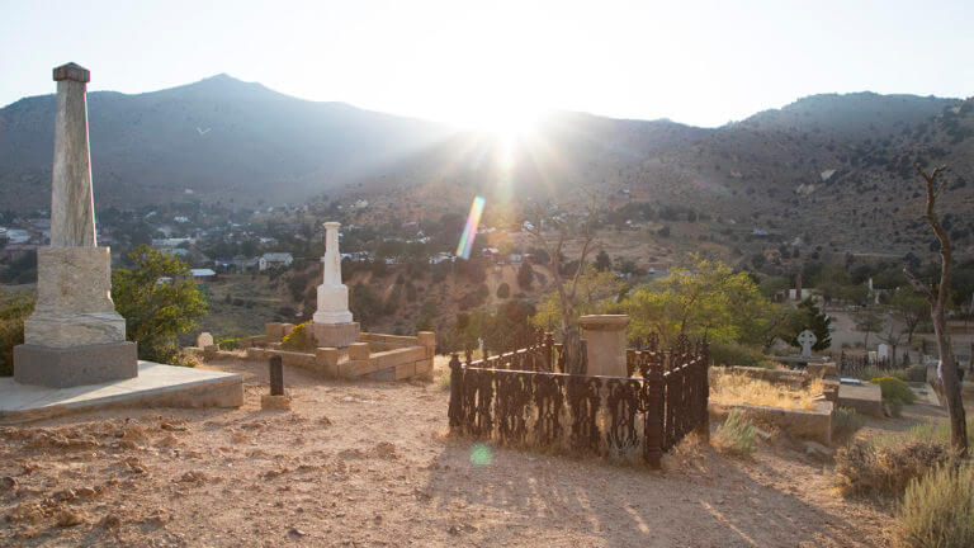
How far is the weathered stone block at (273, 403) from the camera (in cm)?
794.5
